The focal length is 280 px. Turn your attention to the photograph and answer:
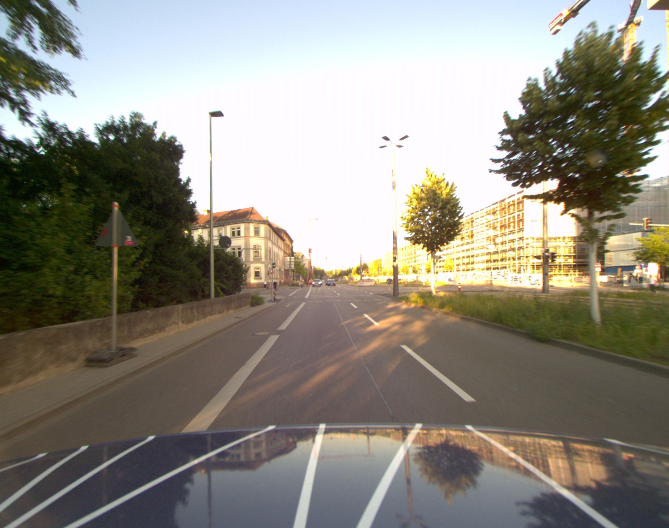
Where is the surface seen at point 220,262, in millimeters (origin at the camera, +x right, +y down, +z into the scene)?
(-6006, -59, 14757)

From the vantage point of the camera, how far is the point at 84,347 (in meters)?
4.79

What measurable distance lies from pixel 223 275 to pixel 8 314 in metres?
9.97

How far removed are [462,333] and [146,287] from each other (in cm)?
999

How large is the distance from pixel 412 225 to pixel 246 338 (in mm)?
12366

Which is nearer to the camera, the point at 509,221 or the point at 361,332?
the point at 361,332

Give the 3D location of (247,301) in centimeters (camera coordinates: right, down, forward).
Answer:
(-485, 212, 1559)

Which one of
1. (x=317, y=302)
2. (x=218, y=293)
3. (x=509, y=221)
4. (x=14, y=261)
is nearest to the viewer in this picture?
(x=14, y=261)

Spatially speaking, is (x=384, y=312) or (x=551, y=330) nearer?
(x=551, y=330)

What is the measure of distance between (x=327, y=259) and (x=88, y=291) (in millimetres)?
48294

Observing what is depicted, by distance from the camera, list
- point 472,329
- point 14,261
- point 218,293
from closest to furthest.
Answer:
1. point 14,261
2. point 472,329
3. point 218,293

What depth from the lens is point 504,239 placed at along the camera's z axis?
7013cm

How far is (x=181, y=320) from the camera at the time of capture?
820 centimetres

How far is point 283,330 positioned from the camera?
31.2ft

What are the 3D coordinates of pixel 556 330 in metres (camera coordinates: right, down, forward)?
(4.98, 1.51, 6.52)

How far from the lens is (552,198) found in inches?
287

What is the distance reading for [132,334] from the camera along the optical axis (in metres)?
6.03

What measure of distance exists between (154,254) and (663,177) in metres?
94.4

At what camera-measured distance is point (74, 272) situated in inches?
232

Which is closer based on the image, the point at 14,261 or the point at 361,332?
the point at 14,261

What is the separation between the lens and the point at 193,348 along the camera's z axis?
6.85m

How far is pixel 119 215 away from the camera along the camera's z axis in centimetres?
871

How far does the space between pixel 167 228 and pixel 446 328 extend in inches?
392
